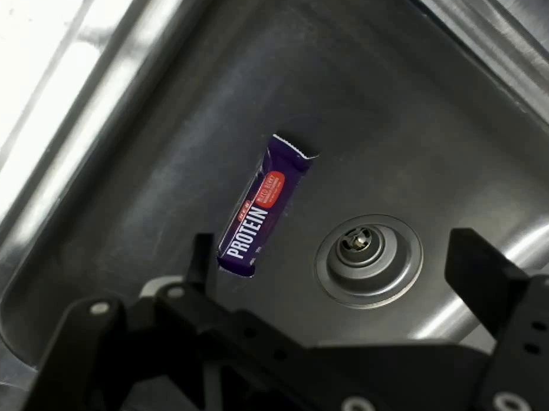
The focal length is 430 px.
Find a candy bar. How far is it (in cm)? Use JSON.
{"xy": [262, 209], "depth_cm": 40.9}
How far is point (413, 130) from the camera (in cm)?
39.8
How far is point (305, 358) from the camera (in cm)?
8.5
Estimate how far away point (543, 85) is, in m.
0.280
